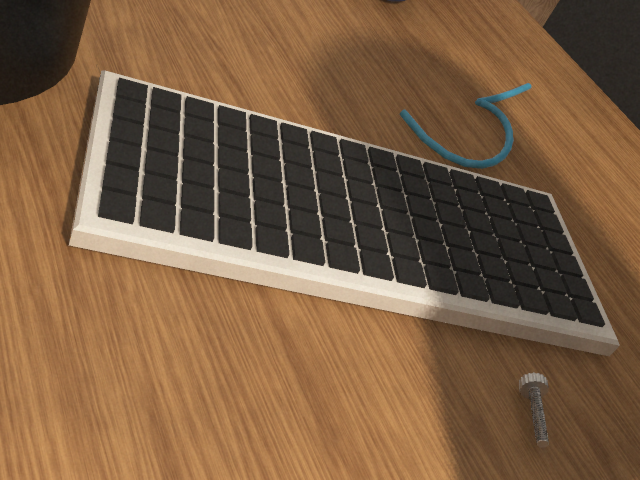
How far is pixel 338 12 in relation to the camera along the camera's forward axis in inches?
25.97

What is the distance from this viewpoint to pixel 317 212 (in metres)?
0.44

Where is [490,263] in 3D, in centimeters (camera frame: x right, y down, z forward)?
(9.6, 1.3, 46.2)

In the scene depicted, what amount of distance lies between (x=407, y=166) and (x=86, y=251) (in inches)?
8.23

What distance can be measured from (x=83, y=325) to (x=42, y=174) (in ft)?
0.31

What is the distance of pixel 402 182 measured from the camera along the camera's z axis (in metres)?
0.49

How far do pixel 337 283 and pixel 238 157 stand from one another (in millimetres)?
91

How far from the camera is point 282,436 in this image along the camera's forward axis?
344mm

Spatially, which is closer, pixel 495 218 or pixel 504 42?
pixel 495 218

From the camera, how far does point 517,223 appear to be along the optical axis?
0.51m

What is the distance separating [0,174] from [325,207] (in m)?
0.16

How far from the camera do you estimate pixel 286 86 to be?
54.7cm

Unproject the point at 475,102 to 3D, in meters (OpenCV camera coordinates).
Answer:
(0.120, -0.106, 0.635)

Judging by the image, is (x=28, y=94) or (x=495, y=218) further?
(x=495, y=218)

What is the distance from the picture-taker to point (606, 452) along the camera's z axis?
414 millimetres

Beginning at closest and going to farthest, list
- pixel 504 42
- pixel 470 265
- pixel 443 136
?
1. pixel 470 265
2. pixel 443 136
3. pixel 504 42

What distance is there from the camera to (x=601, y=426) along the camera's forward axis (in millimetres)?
426
